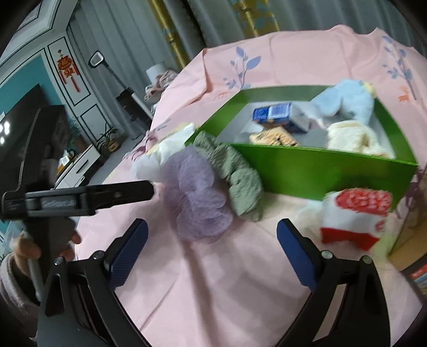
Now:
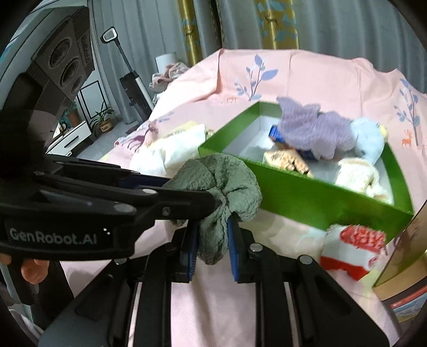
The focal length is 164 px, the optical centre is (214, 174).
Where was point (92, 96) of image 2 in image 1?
[94, 119]
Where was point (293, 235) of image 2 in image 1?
[290, 211]
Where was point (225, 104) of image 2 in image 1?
[216, 100]
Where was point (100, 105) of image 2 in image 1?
[104, 127]
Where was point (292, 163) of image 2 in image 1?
[278, 139]
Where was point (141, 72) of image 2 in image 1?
[135, 87]
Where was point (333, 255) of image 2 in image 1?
[334, 225]
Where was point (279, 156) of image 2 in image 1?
[264, 135]
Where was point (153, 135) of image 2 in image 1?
[152, 143]
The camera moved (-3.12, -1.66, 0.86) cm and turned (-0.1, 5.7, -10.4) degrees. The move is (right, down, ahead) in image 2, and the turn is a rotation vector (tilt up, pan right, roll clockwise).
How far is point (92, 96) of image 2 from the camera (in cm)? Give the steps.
In image 1: (94, 119)
Lens distortion: too large to triangulate
Depth by eye ≈ 161.2 cm
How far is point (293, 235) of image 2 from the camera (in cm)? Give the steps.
In image 1: (290, 211)
Lens distortion: too large to triangulate
Depth by eye ≈ 15.9 cm
